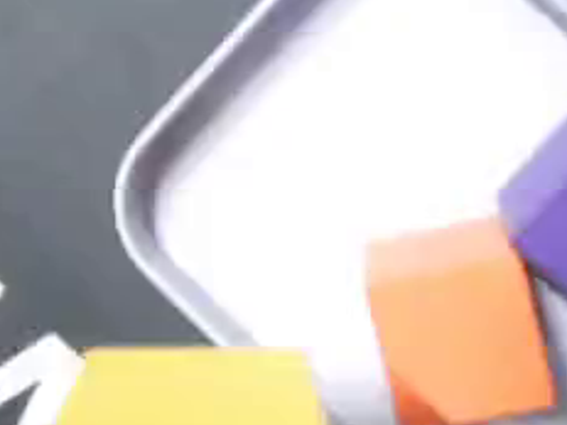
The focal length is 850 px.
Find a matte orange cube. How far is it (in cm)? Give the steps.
Pixel: (460, 320)
Edges: (379, 344), (539, 308)
Apparent size = √((539 - 379)² + (344 - 308)²) = 164 px
True size ≈ 2.6 cm
Distance from the camera = focal length · true size / apparent size = 850 · 2.6 / 164 = 13.5 cm
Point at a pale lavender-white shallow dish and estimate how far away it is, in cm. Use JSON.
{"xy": [239, 114], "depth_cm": 16.5}
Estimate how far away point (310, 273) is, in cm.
16.7
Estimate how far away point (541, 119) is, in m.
0.158
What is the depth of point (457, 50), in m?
0.158
